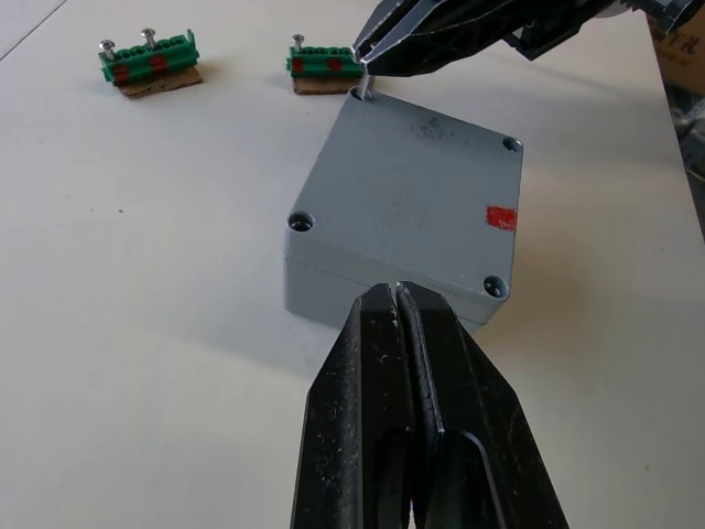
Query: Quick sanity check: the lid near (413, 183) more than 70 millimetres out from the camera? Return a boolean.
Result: True
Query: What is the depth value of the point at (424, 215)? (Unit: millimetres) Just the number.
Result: 143
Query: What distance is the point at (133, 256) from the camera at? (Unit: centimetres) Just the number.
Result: 17.7
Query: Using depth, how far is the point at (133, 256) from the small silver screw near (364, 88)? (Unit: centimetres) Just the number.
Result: 11.4
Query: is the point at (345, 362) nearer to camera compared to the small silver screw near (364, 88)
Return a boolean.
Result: True
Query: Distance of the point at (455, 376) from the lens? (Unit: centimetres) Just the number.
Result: 6.4
